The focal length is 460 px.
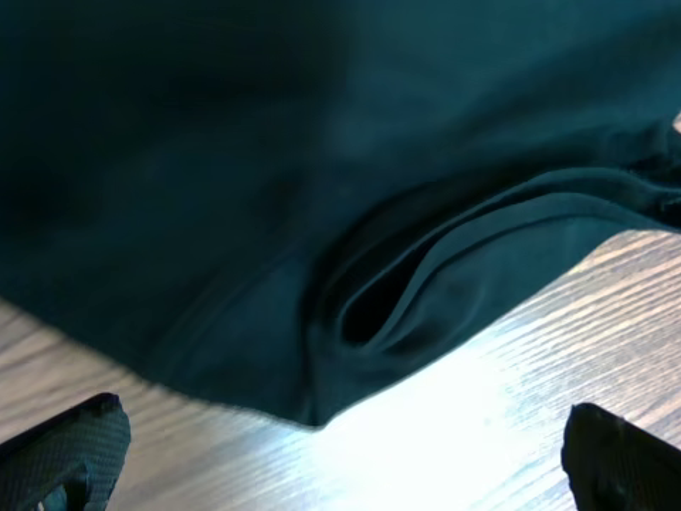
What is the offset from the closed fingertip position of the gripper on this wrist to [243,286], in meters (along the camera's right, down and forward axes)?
(-0.034, -0.024, 0.062)

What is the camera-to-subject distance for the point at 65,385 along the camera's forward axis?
0.525 ft

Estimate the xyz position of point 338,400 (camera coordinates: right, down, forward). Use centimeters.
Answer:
(-0.1, 5.7, 18.1)

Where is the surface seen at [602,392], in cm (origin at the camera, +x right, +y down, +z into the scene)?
(12.2, 6.4, 21.1)

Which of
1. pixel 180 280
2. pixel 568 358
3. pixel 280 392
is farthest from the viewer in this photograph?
pixel 568 358

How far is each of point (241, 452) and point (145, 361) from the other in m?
0.056

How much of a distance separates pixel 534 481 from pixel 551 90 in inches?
7.31

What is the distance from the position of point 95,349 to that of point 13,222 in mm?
49

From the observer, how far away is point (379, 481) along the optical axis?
8.11 inches

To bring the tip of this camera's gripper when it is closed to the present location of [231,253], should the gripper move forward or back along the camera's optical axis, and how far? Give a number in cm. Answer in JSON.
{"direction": "forward", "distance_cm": 5.7}

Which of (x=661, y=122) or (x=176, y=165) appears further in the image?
(x=661, y=122)

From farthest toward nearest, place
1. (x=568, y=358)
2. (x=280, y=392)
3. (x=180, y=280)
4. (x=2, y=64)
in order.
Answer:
(x=568, y=358)
(x=280, y=392)
(x=180, y=280)
(x=2, y=64)

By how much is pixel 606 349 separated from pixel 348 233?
133mm

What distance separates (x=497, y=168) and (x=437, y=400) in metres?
0.099

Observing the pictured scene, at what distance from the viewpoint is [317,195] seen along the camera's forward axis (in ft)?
0.492

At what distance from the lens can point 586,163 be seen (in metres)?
0.160

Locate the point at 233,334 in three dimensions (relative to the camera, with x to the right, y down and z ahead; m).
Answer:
(-0.037, 0.028, 0.162)

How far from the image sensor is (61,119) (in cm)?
12.9

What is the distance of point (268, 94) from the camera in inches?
5.35

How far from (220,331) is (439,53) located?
116 mm

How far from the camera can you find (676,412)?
0.227m

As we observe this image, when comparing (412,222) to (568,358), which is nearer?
(412,222)

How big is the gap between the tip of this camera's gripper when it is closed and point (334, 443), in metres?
0.107

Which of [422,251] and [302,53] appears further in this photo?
[422,251]

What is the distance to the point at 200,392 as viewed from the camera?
0.169 m

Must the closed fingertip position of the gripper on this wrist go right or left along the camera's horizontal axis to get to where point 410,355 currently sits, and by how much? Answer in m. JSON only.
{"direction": "right", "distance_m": 0.026}

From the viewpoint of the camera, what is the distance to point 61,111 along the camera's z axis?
0.421 ft
